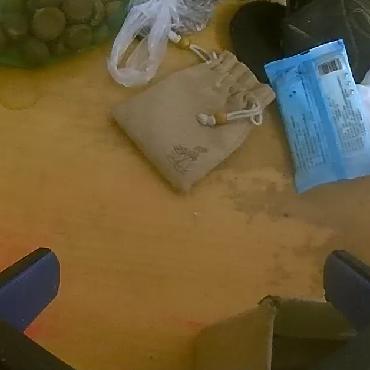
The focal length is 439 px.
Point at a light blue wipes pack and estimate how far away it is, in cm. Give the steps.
Position in the image: (325, 108)
Edge pixels: (285, 130), (362, 104)
Apparent span = √((362 - 285)² + (130 - 104)²) = 81 px
Real span ≈ 7.5 cm
Depth = focal length × real span / apparent span = 439 × 7.5 / 81 = 40.6 cm
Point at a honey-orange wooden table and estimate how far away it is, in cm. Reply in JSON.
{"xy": [78, 186], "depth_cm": 35.4}
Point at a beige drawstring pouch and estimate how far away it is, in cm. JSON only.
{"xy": [191, 120], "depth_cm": 38.7}
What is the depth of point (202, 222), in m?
0.359
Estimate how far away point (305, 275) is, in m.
0.355
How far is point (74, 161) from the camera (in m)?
0.362
